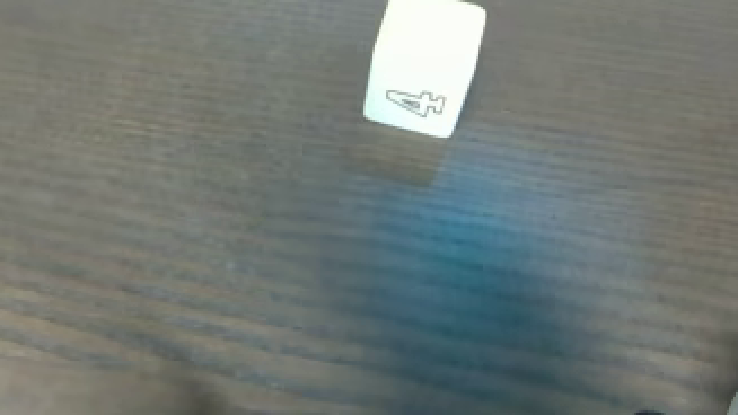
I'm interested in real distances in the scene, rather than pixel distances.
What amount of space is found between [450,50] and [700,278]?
9.7 cm

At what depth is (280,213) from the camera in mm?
218

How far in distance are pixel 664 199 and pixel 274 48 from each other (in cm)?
13.4

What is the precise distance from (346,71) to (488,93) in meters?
0.048

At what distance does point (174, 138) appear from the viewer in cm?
22.7

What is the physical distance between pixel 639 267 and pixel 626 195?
2.5 centimetres

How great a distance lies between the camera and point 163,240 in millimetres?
208

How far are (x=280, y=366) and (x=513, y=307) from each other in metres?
0.067

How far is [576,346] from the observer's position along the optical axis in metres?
0.209

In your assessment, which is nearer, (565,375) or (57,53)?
(565,375)

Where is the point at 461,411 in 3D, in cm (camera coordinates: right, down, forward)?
(2.3, 5.3, 19.5)

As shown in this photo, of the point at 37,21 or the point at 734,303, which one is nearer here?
the point at 734,303

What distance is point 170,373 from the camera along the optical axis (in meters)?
0.190

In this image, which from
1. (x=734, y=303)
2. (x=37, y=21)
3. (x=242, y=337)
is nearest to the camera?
(x=242, y=337)

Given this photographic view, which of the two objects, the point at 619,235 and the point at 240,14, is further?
the point at 240,14

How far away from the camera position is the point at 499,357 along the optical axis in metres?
0.204

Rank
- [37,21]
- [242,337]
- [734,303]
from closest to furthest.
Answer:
[242,337]
[734,303]
[37,21]

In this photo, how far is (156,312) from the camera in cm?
19.7

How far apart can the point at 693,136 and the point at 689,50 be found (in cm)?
3.8

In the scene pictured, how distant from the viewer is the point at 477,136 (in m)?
0.241

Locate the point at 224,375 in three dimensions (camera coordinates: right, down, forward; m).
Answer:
(-0.038, 0.044, 0.191)

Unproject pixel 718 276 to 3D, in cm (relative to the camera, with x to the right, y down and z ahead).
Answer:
(9.9, 2.0, 22.5)

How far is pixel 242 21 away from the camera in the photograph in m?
0.255
